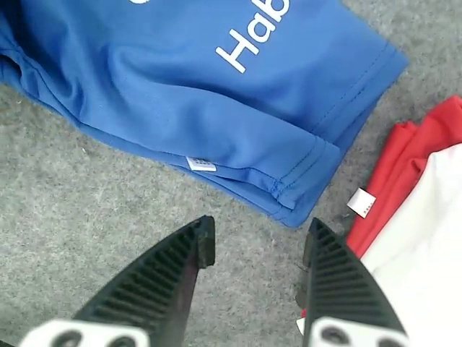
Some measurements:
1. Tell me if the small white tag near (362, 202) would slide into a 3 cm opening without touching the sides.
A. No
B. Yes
B
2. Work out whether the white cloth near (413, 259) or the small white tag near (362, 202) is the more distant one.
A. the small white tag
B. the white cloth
A
